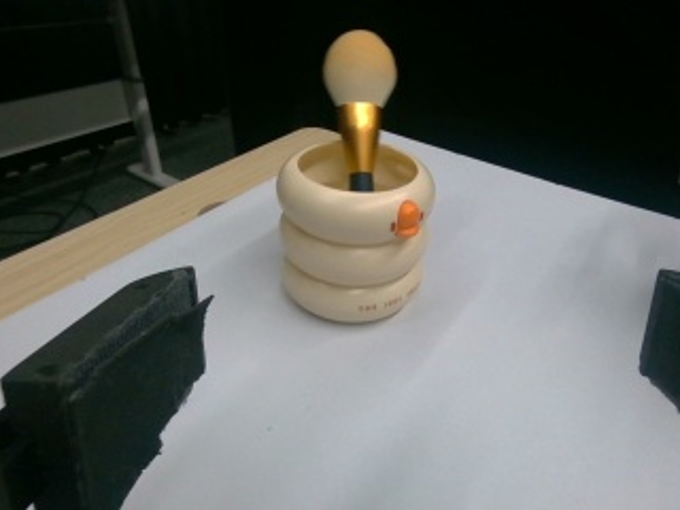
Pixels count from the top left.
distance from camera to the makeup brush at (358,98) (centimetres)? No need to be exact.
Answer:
30 centimetres from the camera.
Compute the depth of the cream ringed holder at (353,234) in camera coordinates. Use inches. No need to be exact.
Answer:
The depth is 11 inches.
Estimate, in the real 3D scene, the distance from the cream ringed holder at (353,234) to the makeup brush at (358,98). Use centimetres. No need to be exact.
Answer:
10 centimetres
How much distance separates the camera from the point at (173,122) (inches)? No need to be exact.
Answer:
Its depth is about 92 inches.
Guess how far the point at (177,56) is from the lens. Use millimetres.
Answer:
Roughly 2208 millimetres.
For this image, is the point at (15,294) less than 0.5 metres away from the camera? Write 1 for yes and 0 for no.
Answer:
1
